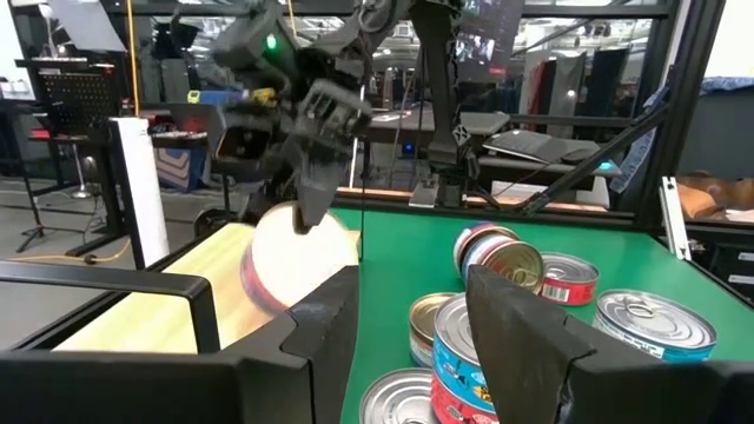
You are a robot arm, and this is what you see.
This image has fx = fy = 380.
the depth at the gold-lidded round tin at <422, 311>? Somewhere near 35.8 centimeters.
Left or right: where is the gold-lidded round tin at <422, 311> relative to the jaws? The answer is right.
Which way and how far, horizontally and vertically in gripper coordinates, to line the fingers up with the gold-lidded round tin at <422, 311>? It's 2.8 centimeters right and 15.1 centimeters down.
